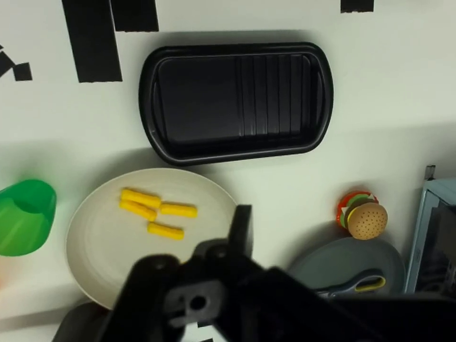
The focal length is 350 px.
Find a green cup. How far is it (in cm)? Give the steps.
Pixel: (12, 223)
Opposite edges: (14, 184), (14, 256)
Span in pixels = 256 - 184 = 72 px
Physical span ≈ 8.4 cm
Depth = focal length · physical span / span in pixels = 350 · 8.4 / 72 = 40.8 cm
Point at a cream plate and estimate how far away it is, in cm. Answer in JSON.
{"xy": [109, 265], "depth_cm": 51.9}
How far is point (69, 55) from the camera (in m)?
0.405
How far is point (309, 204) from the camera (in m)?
0.572
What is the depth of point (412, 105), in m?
0.549
